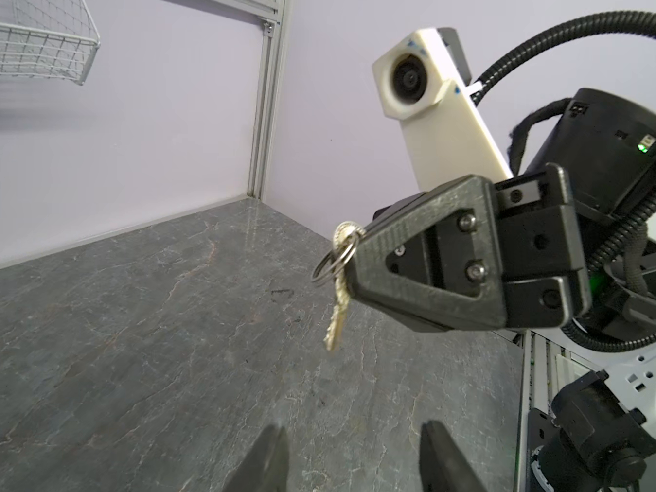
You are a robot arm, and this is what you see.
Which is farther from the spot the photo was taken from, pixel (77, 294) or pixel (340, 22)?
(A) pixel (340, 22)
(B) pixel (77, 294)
(A) pixel (340, 22)

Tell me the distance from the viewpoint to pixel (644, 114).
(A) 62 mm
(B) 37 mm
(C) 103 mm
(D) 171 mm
(D) 171 mm

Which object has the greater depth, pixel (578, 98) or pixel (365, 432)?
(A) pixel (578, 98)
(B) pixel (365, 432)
(B) pixel (365, 432)

